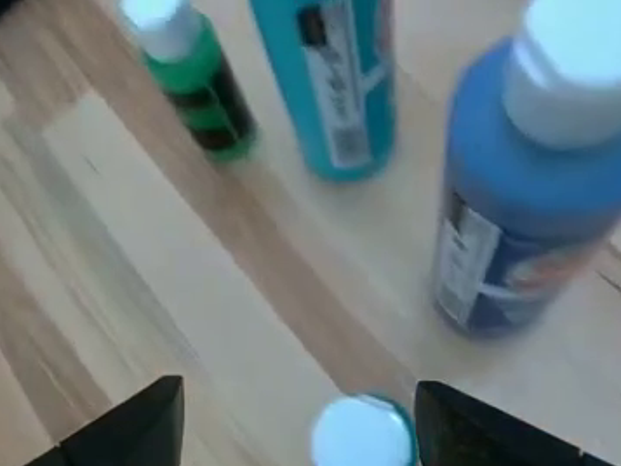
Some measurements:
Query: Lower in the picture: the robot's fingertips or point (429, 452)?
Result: point (429, 452)
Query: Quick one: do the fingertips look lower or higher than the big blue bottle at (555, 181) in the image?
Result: lower
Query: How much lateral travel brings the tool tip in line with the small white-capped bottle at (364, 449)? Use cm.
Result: right: 2.1
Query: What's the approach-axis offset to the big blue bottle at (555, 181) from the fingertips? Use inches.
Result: 1.2
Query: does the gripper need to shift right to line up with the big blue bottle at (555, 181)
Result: yes
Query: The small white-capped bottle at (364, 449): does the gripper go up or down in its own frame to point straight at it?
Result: down
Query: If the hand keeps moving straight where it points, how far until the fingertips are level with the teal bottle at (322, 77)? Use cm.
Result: 12.9
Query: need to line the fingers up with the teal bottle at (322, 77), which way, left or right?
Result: right
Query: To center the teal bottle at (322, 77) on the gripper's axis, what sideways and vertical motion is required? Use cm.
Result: right: 1.6, then up: 6.1
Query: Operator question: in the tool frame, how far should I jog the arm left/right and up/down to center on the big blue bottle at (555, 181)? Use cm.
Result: right: 5.6, then up: 3.8
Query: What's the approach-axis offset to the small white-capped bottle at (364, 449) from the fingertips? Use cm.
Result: 3.8
